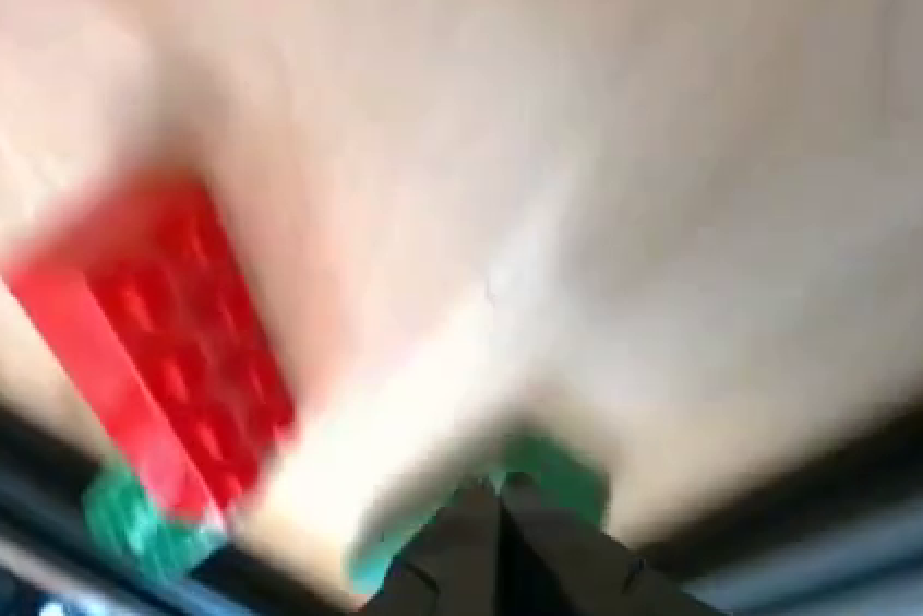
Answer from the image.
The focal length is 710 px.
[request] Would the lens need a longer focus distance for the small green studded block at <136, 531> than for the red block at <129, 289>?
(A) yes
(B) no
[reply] A
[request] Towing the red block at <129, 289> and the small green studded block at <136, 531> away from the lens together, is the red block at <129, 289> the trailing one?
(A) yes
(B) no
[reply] A
